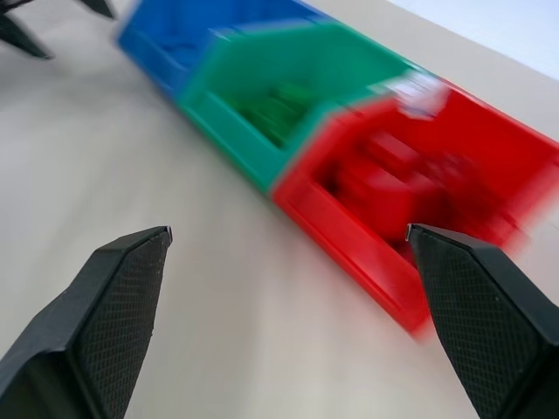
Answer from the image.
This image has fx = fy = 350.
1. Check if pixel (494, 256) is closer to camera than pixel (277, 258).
yep
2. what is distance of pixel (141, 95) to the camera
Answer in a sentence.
Pixel (141, 95) appears at a camera distance of 33.3 cm.
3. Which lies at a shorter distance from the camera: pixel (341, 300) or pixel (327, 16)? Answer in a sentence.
Out of pixel (341, 300) and pixel (327, 16), closest to the camera is pixel (341, 300).
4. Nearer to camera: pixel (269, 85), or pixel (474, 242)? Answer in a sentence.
Of pixel (269, 85) and pixel (474, 242), the shallower in depth is pixel (474, 242).
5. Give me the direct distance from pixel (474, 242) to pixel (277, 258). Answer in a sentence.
A straight line from pixel (474, 242) to pixel (277, 258) would be 15.8 cm long.
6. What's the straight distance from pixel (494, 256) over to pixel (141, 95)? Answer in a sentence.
The direct distance between pixel (494, 256) and pixel (141, 95) works out to 33.6 cm.
